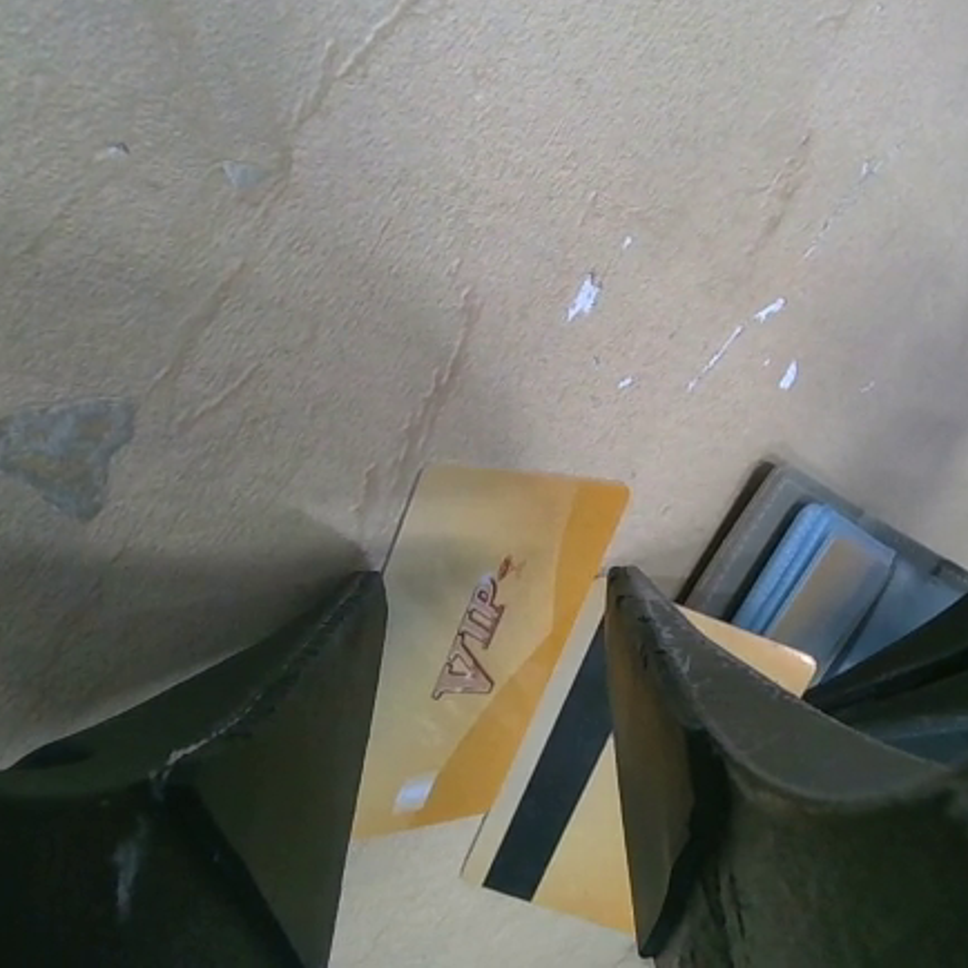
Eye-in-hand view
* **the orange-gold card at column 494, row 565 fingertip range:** 2.0 cm.
